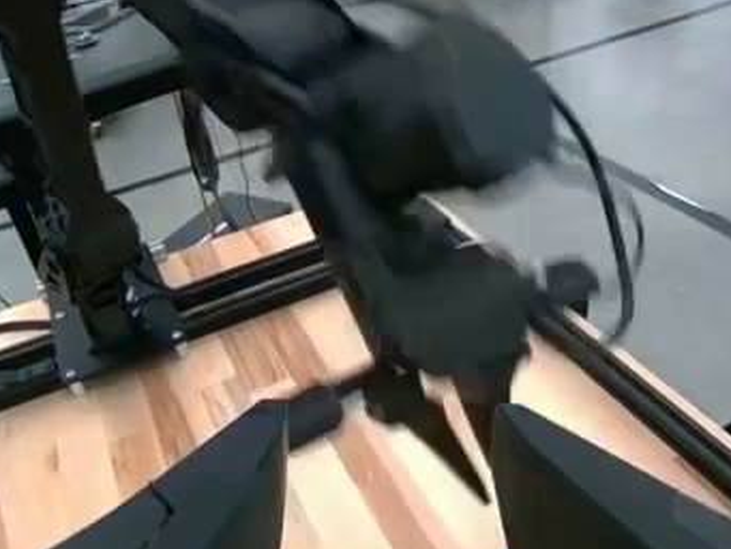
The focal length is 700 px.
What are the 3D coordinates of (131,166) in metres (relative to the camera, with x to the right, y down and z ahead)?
(-1.029, -0.473, 3.030)

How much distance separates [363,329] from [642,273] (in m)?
1.987

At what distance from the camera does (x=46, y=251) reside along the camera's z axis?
0.642 meters

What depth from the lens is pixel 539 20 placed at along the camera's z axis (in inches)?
166.41

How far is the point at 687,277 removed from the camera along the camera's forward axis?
6.946 feet

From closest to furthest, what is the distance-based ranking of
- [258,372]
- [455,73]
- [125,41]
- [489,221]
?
[455,73] → [258,372] → [125,41] → [489,221]

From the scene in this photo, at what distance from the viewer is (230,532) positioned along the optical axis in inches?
2.65

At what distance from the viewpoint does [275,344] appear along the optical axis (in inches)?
27.11

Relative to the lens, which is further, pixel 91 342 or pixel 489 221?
pixel 489 221

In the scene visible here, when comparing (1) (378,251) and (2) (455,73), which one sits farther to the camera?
(1) (378,251)

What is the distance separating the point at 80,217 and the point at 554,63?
135.56 inches

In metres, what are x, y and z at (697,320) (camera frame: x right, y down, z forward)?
(0.911, 0.129, 1.959)

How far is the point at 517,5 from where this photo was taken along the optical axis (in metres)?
4.520

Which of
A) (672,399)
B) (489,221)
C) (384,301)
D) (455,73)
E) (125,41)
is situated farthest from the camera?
(489,221)

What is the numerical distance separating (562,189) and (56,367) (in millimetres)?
2225

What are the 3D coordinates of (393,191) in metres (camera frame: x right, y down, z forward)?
(0.012, -0.037, 0.316)

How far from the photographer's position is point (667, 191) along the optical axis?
2.522 m

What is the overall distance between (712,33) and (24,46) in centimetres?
397.9

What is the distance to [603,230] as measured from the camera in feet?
7.716

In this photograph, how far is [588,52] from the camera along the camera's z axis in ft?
12.261

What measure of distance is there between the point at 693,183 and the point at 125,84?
7.077 feet

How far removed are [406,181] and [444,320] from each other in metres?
0.064

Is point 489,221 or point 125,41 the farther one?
point 489,221
